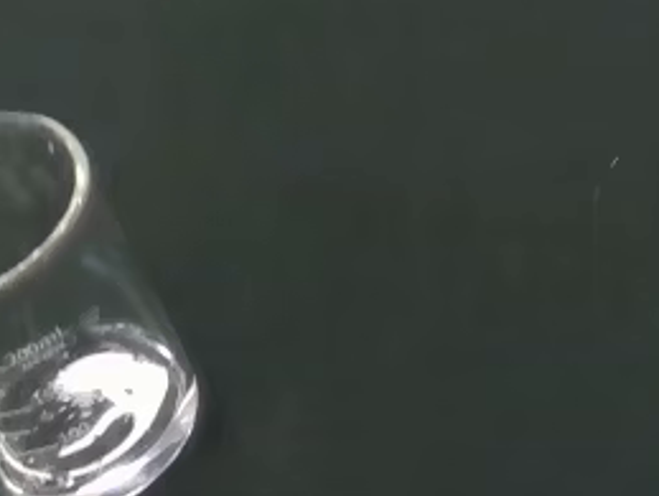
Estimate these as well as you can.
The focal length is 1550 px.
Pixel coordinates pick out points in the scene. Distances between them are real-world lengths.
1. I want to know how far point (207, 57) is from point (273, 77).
~0.031 metres
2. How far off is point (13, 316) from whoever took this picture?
~0.392 metres
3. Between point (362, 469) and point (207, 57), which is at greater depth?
point (207, 57)
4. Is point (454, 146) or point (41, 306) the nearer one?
point (41, 306)
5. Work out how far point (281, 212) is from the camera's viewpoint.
~0.512 metres
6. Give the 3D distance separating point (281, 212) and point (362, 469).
~0.109 metres
